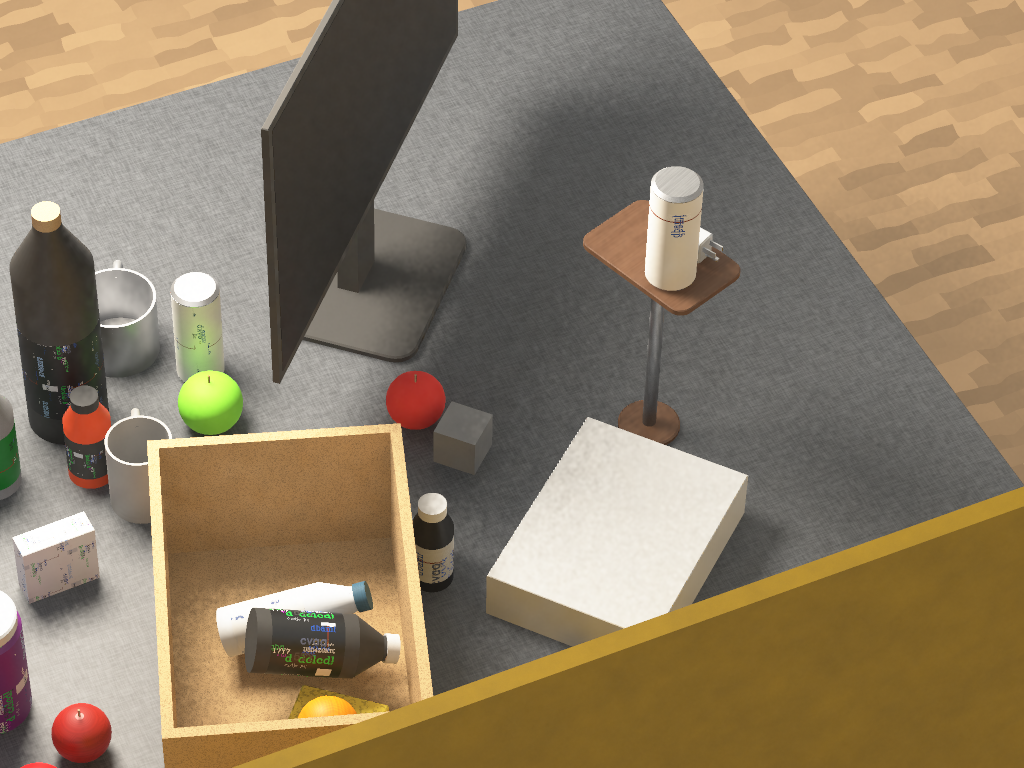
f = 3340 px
The camera sees pixel column 98, row 288 at a depth of 371 cm.
Along the camera's viewing axis, pixel column 703, row 249 is 345 cm out.
The distance from the camera to pixel column 118, row 252 is 383 cm.
The distance between the lens and the mug at column 127, row 320 is 375 cm.
The z-distance from the camera to the box at column 56, row 557 is 345 cm.
The camera's distance to the bottle at column 56, row 320 comes out to 349 cm.
From the look of it, pixel column 219, row 58 is 509 cm from the camera.
The camera is separated from pixel column 729, row 651 by 288 cm.
